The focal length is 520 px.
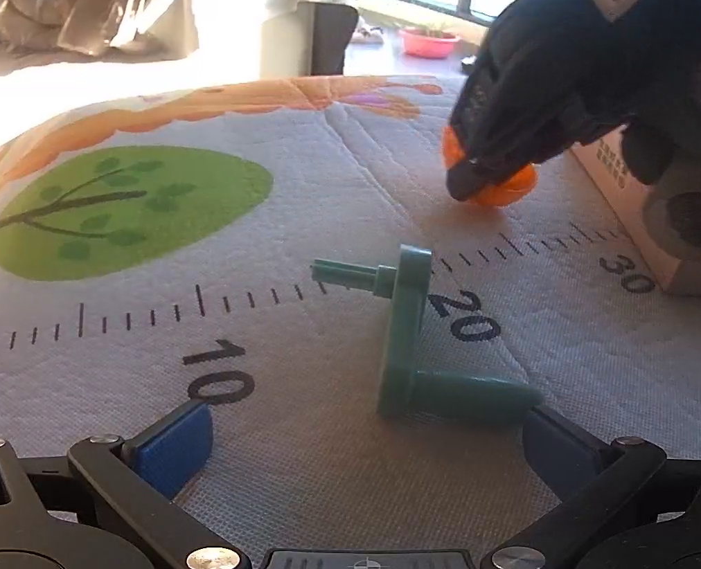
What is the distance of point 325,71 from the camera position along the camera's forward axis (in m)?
0.957

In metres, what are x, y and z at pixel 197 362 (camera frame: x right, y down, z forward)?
(-0.054, 0.028, 0.178)

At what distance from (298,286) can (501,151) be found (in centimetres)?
9.8

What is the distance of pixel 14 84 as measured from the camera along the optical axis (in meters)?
0.712

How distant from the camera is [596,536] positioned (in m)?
0.064

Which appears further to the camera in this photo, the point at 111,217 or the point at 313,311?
the point at 111,217

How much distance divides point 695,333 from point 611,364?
2.34 inches

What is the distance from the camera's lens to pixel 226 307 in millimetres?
202

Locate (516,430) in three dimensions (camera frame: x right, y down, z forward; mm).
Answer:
(55, 49, 162)

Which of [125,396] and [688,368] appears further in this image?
[688,368]

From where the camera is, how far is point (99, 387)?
0.534 feet

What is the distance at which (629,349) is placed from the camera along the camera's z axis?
0.645ft

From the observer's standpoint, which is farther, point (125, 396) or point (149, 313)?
point (149, 313)

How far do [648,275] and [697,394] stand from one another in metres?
0.082

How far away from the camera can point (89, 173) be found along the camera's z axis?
284 mm

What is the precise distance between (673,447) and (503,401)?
72mm

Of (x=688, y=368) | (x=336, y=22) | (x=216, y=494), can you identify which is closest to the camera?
(x=216, y=494)

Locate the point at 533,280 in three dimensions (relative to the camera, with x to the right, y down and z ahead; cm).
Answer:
(8.4, -0.2, 22.9)

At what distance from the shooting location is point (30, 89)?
27.87 inches

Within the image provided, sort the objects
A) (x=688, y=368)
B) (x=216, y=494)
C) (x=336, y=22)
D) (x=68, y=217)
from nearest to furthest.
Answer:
(x=216, y=494), (x=688, y=368), (x=68, y=217), (x=336, y=22)

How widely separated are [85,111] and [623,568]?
0.458 m

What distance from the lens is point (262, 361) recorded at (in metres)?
0.181

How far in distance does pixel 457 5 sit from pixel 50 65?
114.95 inches
